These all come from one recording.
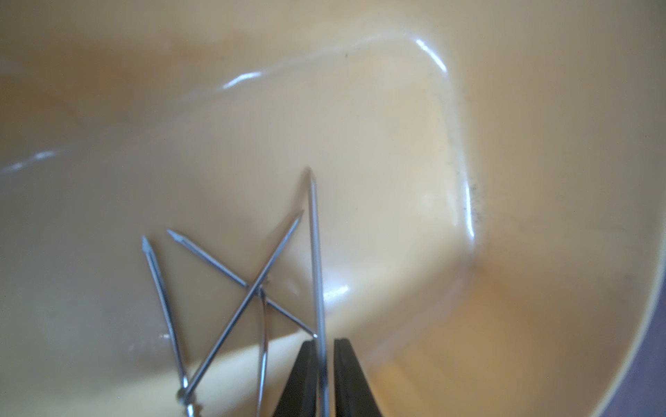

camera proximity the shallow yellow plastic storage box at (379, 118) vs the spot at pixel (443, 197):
The shallow yellow plastic storage box at (379, 118).
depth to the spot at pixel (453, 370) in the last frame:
0.110 m.
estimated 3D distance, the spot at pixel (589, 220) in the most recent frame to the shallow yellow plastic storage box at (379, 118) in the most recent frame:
0.084 m.
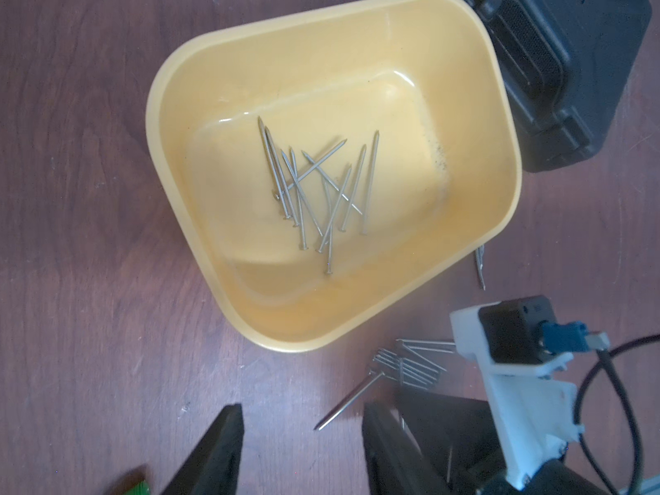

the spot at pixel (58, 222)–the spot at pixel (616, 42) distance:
0.473 m.
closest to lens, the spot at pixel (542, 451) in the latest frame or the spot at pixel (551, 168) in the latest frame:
The spot at pixel (542, 451) in the latest frame.
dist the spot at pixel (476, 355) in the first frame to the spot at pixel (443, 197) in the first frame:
0.072 m.
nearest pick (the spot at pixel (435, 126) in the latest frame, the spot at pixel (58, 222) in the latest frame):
The spot at pixel (58, 222) in the latest frame.
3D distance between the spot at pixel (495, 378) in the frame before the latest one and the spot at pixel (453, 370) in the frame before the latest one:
0.017 m.
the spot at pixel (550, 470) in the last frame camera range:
0.162 m.
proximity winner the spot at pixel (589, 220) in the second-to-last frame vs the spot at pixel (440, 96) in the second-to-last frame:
The spot at pixel (589, 220) in the second-to-last frame.
